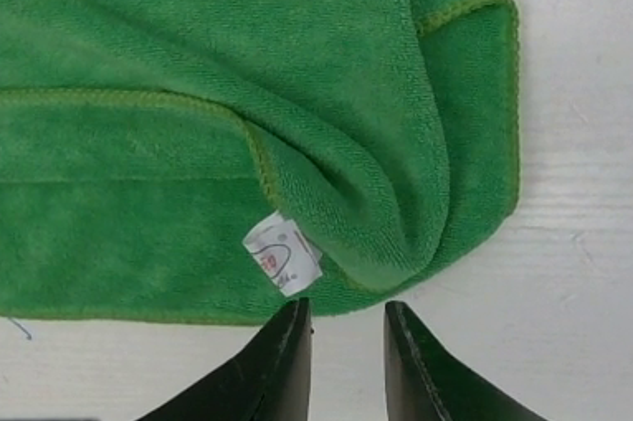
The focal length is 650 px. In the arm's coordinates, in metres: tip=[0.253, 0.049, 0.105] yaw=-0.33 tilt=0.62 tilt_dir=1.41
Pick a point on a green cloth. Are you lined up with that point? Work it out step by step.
Green cloth: pixel (68, 98)
Going straight down, the gripper lands at: (374, 232)
Gap right in the picture ≈ -0.113 m
Gap up in the picture ≈ 0.044 m
Picture right, in the arm's axes = (cos(yaw), sin(yaw)) = (cos(-0.33), sin(-0.33)) = (0.946, -0.324)
Picture up, in the arm's axes = (-sin(yaw), cos(yaw)) = (0.324, 0.946)
Move = gap right × picture right + gap up × picture up = -0.113 × (0.946, -0.324) + 0.044 × (0.324, 0.946) = (-0.093, 0.078) m
New position = tip + move = (0.253, 0.049) + (-0.093, 0.078) = (0.160, 0.127) m
Length of the move = √((-0.093)² + 0.078²) = 0.121 m
Lined up (within 0.02 m)? 0.121 ≥ 0.02, so no
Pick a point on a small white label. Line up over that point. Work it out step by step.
Small white label: pixel (278, 243)
Going straight down, the gripper lands at: (374, 232)
Gap right in the picture ≈ -0.031 m
Gap up in the picture ≈ -0.002 m
Picture right, in the arm's axes = (cos(yaw), sin(yaw)) = (cos(-0.33), sin(-0.33)) = (0.946, -0.324)
Picture up, in the arm's axes = (-sin(yaw), cos(yaw)) = (0.324, 0.946)
Move = gap right × picture right + gap up × picture up = -0.031 × (0.946, -0.324) + (-0.002) × (0.324, 0.946) = (-0.030, 0.008) m
New position = tip + move = (0.253, 0.049) + (-0.030, 0.008) = (0.223, 0.057) m
Length of the move = √((-0.030)² + 0.008²) = 0.031 m
Lined up already (within 0.02 m)? 0.031 ≥ 0.02, so no
